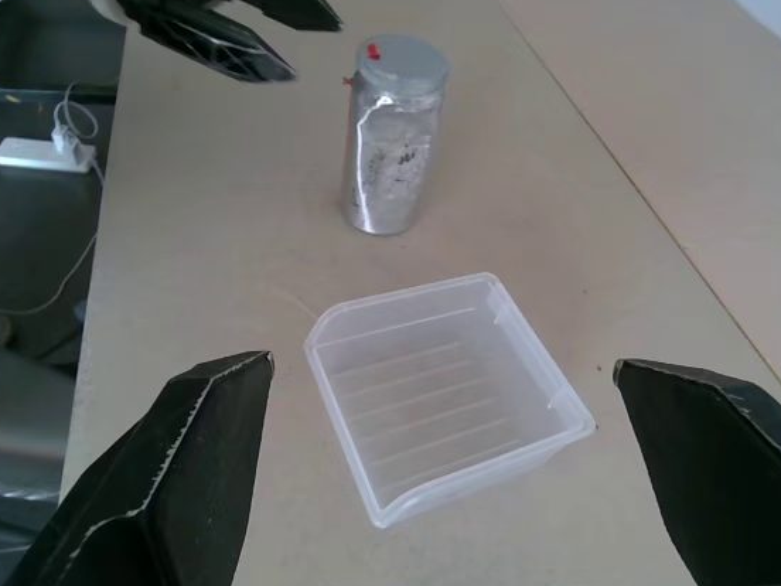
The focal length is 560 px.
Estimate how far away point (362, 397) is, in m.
0.29
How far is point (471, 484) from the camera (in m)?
0.25
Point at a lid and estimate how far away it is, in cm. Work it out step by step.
Pixel: (403, 65)
Edge pixels: (357, 65), (449, 65)
Span in the image = 449 - 357 = 92 px
Physical span ≈ 5.0 cm
Distance = focal length · physical span / span in the image = 560 · 5.0 / 92 = 30.4 cm
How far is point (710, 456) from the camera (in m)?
0.08
